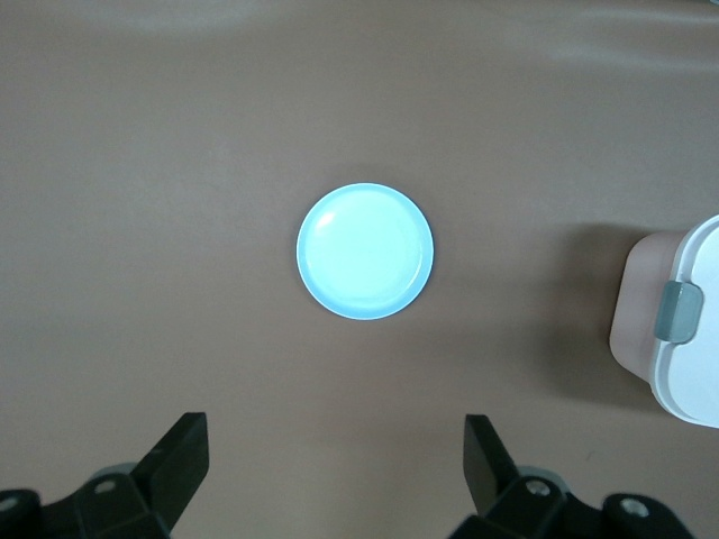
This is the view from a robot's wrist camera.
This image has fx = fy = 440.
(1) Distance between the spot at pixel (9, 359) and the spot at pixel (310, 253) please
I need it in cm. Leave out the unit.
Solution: 46.7
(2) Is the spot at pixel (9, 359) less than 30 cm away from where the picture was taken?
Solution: no
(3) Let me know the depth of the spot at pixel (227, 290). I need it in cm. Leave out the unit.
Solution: 61.6
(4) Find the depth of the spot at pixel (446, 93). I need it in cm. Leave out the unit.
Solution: 59.0
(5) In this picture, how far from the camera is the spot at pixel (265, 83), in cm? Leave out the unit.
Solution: 58.9
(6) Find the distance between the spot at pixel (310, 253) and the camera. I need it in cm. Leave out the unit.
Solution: 60.3
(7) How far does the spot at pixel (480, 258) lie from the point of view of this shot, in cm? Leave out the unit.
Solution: 61.2
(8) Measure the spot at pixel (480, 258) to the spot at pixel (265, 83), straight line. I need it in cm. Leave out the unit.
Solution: 38.1
